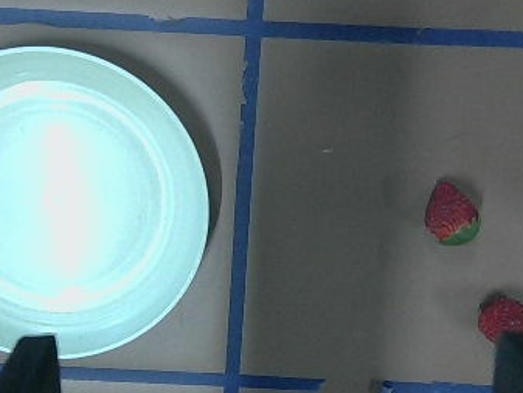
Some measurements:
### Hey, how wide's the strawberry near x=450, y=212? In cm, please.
My estimate is 3.6 cm.

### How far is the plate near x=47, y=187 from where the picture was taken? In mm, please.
About 457 mm.

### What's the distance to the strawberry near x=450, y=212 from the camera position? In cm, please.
I'd say 44.1 cm.

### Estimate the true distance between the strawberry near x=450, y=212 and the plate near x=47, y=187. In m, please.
Just about 0.250 m.

